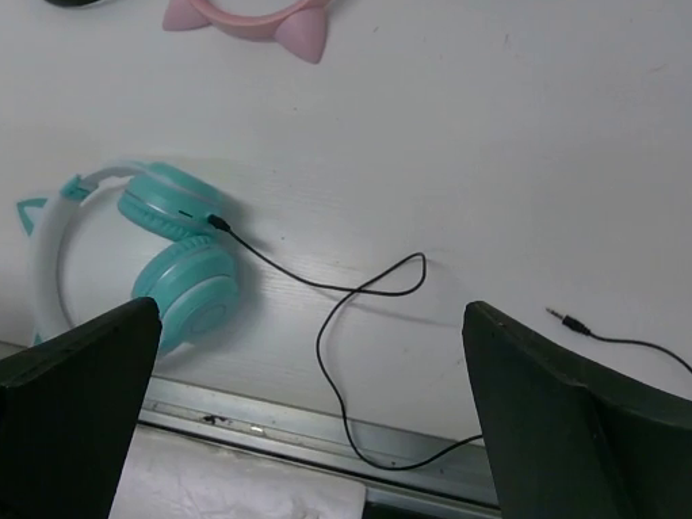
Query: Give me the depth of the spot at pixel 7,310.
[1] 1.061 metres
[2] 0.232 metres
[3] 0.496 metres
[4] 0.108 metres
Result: 3
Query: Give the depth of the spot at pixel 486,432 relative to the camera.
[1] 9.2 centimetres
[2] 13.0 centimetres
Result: 2
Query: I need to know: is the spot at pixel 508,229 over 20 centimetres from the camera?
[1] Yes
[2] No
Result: 1
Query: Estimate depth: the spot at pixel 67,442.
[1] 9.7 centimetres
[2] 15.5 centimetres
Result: 1
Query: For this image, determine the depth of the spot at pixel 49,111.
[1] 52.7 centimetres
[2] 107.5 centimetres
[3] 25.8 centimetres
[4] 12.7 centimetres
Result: 1
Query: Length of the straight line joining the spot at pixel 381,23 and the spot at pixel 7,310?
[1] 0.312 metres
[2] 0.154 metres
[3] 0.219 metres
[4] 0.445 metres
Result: 4
